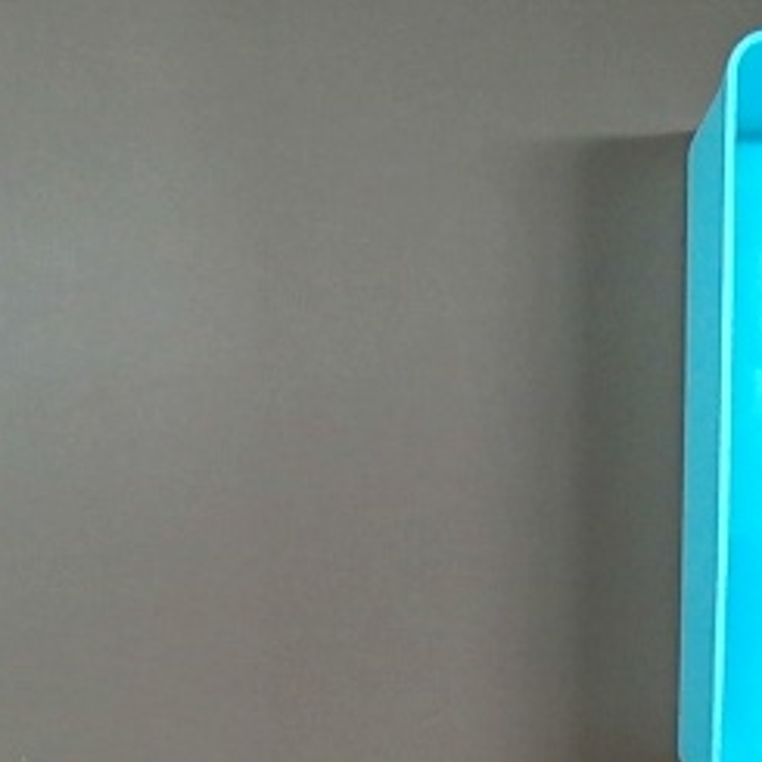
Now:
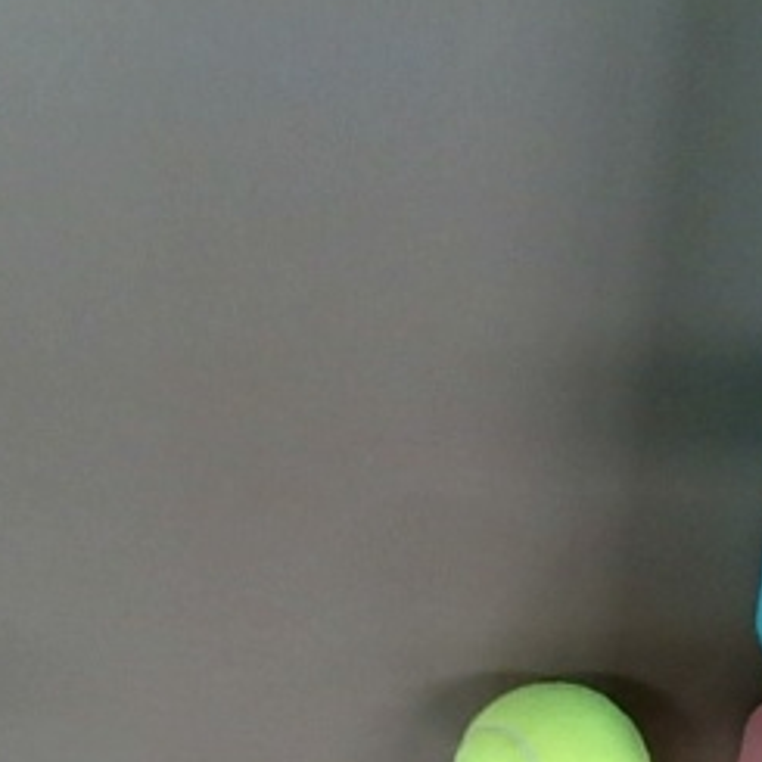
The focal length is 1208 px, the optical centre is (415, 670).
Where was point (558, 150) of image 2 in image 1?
[510, 451]
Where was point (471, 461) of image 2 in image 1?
[469, 650]
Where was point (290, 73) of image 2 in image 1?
[343, 416]
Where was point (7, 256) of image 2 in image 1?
[167, 532]
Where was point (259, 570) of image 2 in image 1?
[328, 732]
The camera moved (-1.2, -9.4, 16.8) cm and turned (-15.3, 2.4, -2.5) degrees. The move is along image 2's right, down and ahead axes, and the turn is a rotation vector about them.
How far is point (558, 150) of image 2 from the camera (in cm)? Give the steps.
Same point in image 1: (510, 451)
Lens distortion: small
Without the rotation = (510, 451) rotated by (15.3, -2.4, 2.5) degrees = (483, 97)
Parallax in x = 483 − 558 = -75 px
Pixels from centre = 483 − 415 = 68 px
Depth = (focal length × move right − pixels from centre × move ahead) ÷ parallax = (1208 × (-1.2) − 68 × 16.8) ÷ (-75) = (-1449.6 − 1142.4) ÷ (-75) = -2592 ÷ (-75) = 34.6 cm
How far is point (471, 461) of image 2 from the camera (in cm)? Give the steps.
Same point in image 1: (469, 650)
Lens distortion: small
Without the rotation = (469, 650) rotated by (15.3, -2.4, 2.5) degrees = (427, 320)
Parallax in y = 320 − 461 = -141 px
Pixels from centre = 320 − 670 = -350 px
Depth = (focal length × move down − pixels from centre × move ahead) ÷ parallax = (1208 × (-9.4) − (-350) × 16.8) ÷ (-141) = (-11355.2 − (-5880)) ÷ (-141) = -5475.2 ÷ (-141) = 38.8 cm
